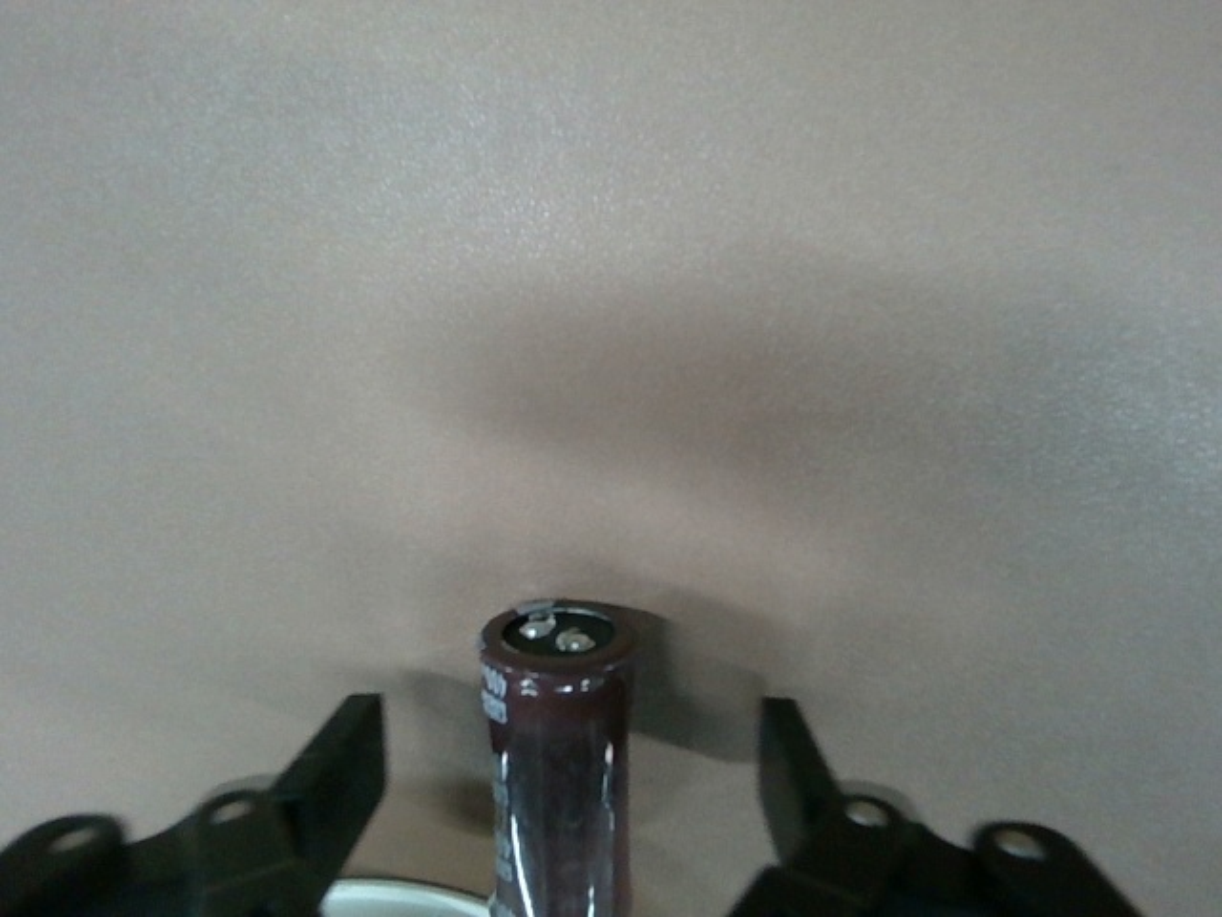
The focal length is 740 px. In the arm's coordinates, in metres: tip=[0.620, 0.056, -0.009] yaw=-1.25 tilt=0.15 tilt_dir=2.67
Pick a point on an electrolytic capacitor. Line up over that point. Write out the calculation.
Electrolytic capacitor: at (558, 763)
Going straight down, the gripper lands at: (570, 746)
Error right in the image ≈ 0.004 m
Error up in the image ≈ 0.018 m (measured parallel to the ground, though from here the point appears below the landing spot)
Image right, in the arm's axes = (cos(yaw), sin(yaw)) = (cos(-1.25), sin(-1.25)) = (0.315, -0.949)
Image up, in the arm's axes = (-sin(yaw), cos(yaw)) = (0.949, 0.315)
Move = error right × image right + error up × image up = 0.004 × (0.315, -0.949) + 0.018 × (0.949, 0.315) = (0.018, 0.002) m
Goal = tip + move = (0.620, 0.056) + (0.018, 0.002) = (0.638, 0.058) m
Length of the move = √(0.018² + 0.002²) = 0.018 m
Already lined up (within 0.02 m)? 0.018 < 0.02, so yes
